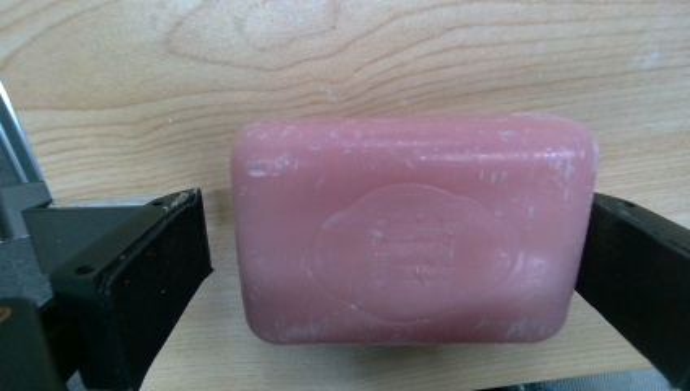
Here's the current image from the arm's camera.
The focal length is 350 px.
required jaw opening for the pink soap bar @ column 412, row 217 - 45 mm
